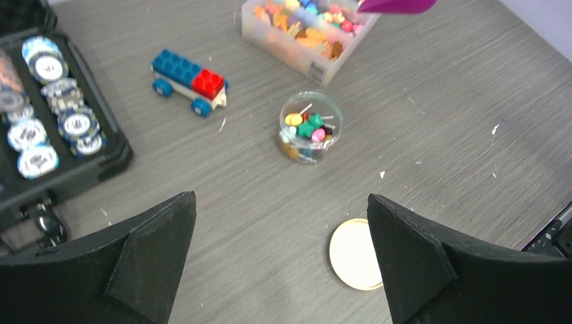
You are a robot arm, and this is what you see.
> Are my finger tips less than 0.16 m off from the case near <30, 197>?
No.
